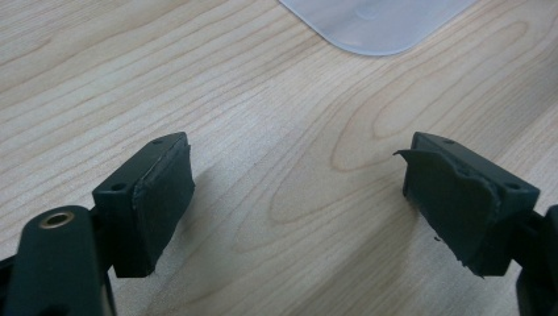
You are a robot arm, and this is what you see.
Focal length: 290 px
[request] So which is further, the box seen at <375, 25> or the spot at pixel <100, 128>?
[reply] the box seen at <375, 25>
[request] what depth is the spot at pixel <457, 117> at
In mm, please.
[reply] 117 mm
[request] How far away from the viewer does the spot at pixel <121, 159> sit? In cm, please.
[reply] 10.8 cm
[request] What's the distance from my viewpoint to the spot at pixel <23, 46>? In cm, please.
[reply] 12.9 cm
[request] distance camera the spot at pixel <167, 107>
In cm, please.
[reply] 11.7 cm
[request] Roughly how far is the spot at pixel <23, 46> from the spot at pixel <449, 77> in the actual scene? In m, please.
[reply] 0.193 m
